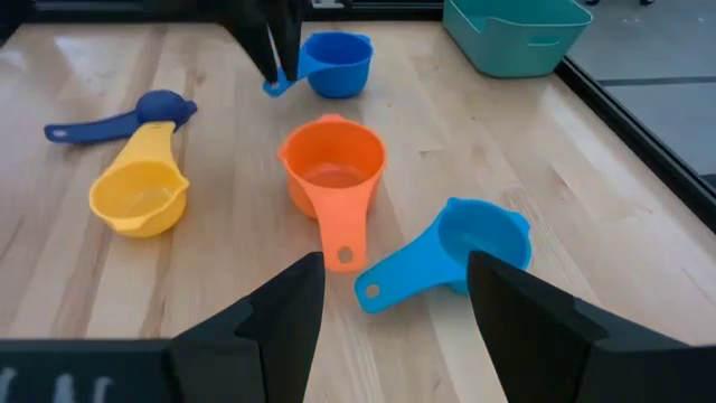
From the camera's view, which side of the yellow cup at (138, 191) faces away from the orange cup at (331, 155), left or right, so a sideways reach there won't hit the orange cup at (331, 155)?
Left.
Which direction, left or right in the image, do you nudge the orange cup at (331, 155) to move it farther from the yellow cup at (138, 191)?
Right.
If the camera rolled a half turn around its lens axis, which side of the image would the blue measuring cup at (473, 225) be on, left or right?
Left.
